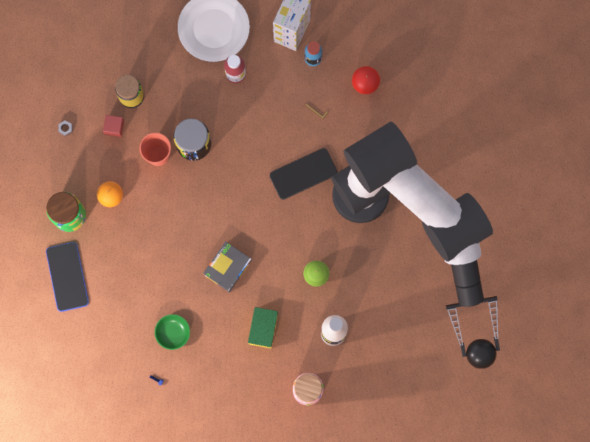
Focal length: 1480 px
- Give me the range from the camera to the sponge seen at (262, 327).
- 3.52m
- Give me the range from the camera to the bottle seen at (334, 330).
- 3.33m
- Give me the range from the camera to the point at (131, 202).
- 3.61m
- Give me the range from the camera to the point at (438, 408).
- 3.53m
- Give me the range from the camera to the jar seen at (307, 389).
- 3.41m
